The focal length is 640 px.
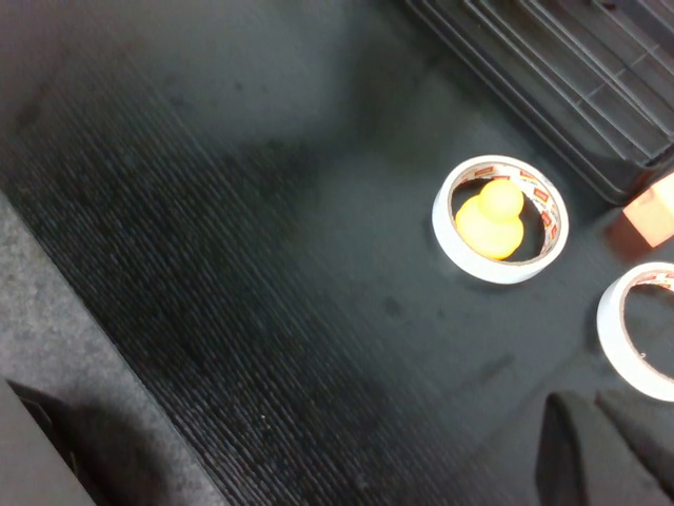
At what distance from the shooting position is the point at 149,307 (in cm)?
39.8

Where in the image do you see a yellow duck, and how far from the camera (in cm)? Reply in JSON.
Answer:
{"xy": [490, 217], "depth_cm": 43.2}

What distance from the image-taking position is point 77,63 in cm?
45.6

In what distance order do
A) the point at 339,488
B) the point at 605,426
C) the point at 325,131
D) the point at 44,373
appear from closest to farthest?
the point at 605,426 < the point at 339,488 < the point at 325,131 < the point at 44,373

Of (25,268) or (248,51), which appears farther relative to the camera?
(25,268)

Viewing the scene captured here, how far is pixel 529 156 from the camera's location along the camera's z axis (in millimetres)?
496

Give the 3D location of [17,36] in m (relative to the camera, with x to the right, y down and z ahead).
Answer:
(-0.225, -0.163, 0.455)

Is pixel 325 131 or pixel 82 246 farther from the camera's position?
pixel 325 131

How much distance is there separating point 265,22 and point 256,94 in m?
0.07

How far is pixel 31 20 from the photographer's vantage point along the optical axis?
1.516ft

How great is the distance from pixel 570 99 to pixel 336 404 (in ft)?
0.94

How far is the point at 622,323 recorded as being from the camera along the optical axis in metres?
0.42

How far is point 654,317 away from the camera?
1.453 feet

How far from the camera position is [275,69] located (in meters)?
0.49

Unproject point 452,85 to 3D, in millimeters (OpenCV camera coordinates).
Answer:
(93, -144, 512)

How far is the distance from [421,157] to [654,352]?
21.0cm

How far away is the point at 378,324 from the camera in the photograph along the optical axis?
1.372 ft

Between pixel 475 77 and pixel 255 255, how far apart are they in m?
0.24
